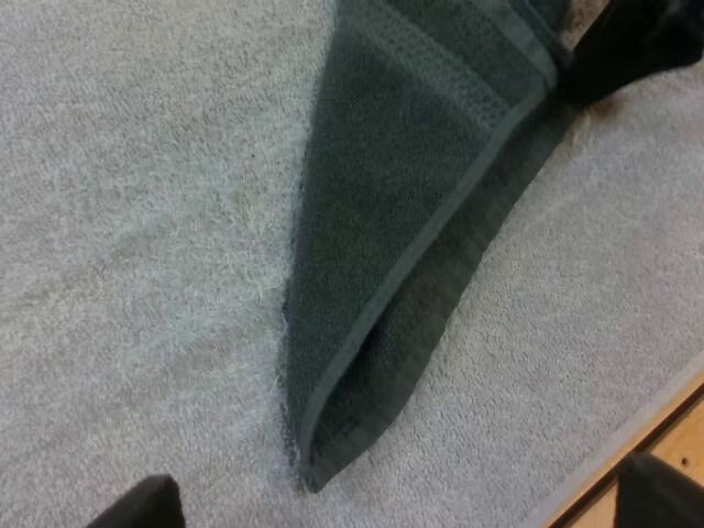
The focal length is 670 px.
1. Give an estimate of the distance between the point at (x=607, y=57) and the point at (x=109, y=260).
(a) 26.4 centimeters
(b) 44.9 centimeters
a
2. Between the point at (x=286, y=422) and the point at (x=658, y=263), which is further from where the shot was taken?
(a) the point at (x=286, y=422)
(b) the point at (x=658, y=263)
b
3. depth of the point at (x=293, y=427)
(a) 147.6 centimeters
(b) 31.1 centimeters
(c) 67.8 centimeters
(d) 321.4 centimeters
b
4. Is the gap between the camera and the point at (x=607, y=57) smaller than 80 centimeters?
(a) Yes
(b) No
a
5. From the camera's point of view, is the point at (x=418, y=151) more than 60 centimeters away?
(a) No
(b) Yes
a
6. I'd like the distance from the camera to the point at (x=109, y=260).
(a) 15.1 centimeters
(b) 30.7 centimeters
b
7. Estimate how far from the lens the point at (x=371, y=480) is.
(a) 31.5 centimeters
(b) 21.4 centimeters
a
